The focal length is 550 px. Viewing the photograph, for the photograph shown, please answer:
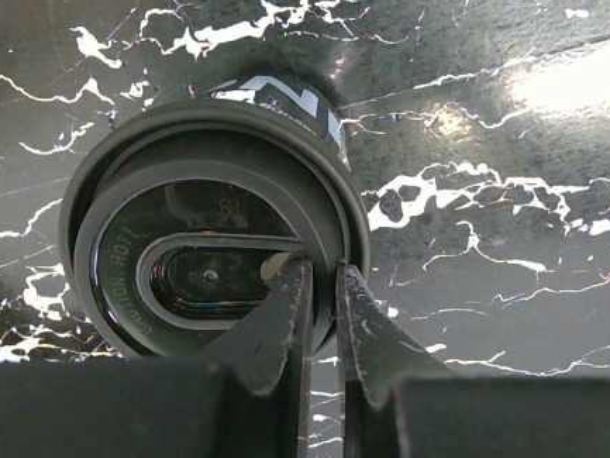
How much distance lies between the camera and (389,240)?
0.877 ft

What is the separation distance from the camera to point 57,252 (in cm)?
29.8

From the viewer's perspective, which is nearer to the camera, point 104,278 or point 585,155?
point 104,278

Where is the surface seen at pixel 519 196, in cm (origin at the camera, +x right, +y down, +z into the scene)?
(9.9, -1.5, 24.7)

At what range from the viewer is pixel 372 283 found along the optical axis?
123mm

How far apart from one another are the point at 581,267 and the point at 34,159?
27.1 centimetres

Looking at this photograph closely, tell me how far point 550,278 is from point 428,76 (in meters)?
0.119

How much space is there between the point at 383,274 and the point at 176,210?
148 millimetres

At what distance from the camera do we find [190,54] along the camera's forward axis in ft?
0.771

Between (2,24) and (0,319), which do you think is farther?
(0,319)

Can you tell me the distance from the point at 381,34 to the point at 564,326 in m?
0.176

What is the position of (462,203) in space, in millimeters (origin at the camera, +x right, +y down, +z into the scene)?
(74, -12, 252)

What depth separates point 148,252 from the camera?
15.8 cm

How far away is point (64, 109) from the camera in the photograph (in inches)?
10.07

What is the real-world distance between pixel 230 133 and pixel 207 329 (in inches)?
2.40

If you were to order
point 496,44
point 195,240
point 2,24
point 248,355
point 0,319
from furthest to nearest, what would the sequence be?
point 0,319 → point 2,24 → point 496,44 → point 195,240 → point 248,355

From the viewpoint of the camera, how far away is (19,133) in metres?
0.265

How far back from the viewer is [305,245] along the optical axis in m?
0.145

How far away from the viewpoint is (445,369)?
0.253 feet

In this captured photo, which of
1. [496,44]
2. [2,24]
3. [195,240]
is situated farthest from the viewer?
[2,24]

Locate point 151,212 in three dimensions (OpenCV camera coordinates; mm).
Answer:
(-42, -5, 152)

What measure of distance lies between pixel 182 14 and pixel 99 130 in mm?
69

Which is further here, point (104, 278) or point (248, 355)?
point (104, 278)
